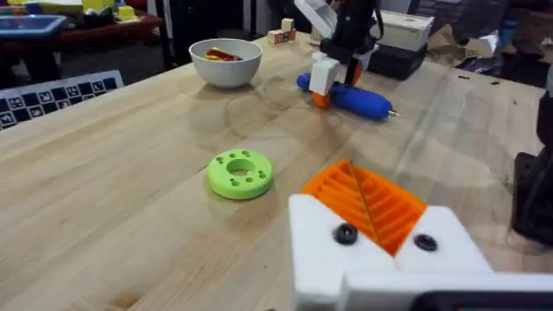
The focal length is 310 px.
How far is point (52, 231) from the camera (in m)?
0.349
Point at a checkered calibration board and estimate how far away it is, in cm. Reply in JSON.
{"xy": [33, 100], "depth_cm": 129.4}
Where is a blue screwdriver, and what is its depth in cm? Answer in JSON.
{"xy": [365, 103], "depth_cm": 57.7}
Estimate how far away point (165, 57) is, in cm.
278.7
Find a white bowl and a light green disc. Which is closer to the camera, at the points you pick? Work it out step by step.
White bowl: at (223, 73), depth ~ 61.4 cm
Light green disc: at (240, 168), depth ~ 44.3 cm
Depths: 44.3 < 61.4
Answer: light green disc
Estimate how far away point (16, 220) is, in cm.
35.9
